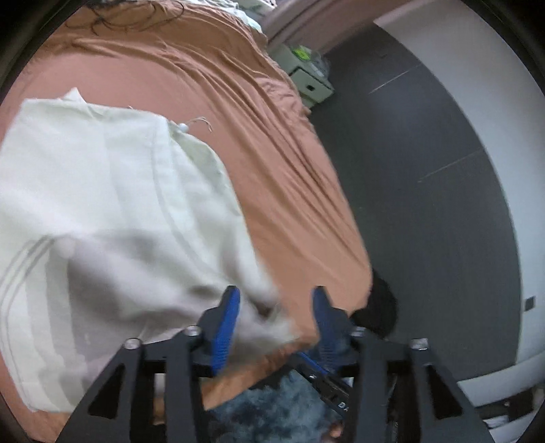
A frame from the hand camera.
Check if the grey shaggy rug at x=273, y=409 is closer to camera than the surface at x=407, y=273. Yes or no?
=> Yes.
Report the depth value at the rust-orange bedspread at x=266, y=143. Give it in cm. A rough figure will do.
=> Approx. 43 cm.
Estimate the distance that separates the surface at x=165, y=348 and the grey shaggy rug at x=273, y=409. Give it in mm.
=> Approx. 837 mm.
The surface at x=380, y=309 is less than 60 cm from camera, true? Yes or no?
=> No.
